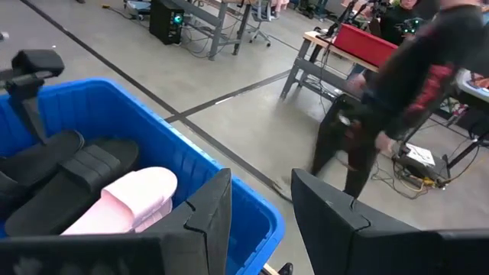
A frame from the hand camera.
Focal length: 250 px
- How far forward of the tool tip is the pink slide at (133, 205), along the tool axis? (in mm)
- In the gripper's forward direction, the gap from the tips to the pink slide at (133, 205) measures 295mm.
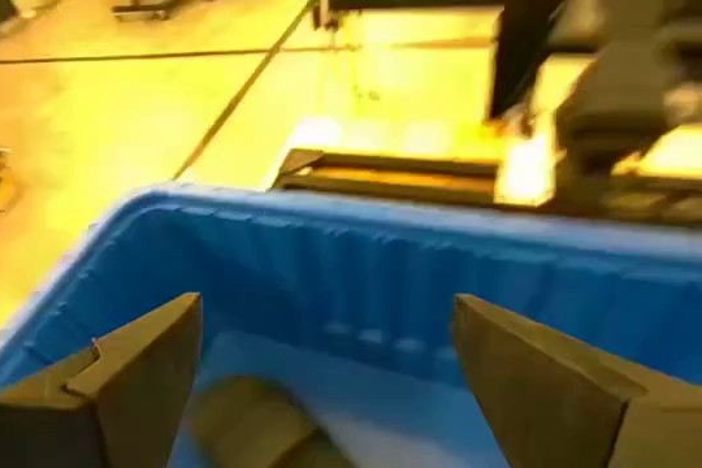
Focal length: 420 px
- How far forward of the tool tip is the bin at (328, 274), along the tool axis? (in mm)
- In the gripper's forward direction, the gap from the tips to the bin at (328, 274) measures 197mm.
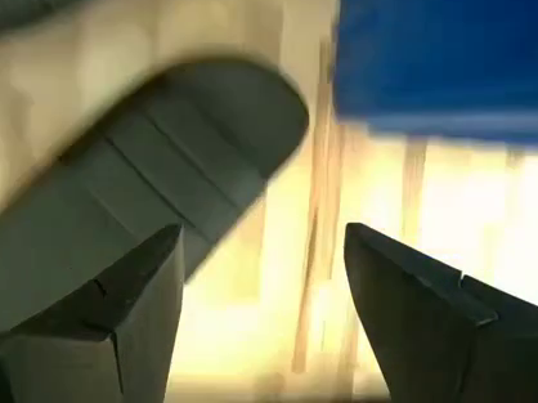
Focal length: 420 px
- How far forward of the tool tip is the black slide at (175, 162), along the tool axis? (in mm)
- In the gripper's forward direction, the gap from the tips to the black slide at (175, 162) measures 123mm.
